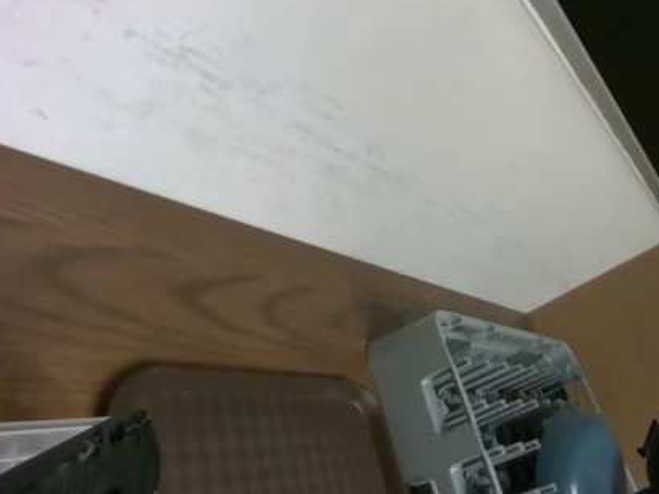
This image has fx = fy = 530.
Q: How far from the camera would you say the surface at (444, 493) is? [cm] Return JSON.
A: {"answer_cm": 52.2}
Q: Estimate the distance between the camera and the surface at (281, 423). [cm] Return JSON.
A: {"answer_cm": 48.2}
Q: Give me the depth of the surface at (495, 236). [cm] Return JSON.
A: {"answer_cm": 78.8}
